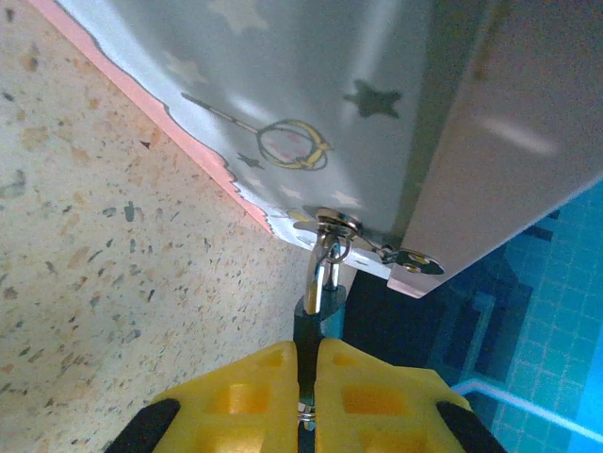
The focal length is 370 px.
Along the camera's viewing axis, pixel (373, 365) is 8 centimetres out.
From where the picture was taken, pixel (82, 252) is about 8 centimetres away.
Going straight from pixel (82, 252) to pixel (57, 225) covers 1 centimetre.
Pixel (242, 290) is farther from the camera than pixel (13, 291) by 10 centimetres.
In this image, the depth of pixel (57, 225) is roughly 7 centimetres.
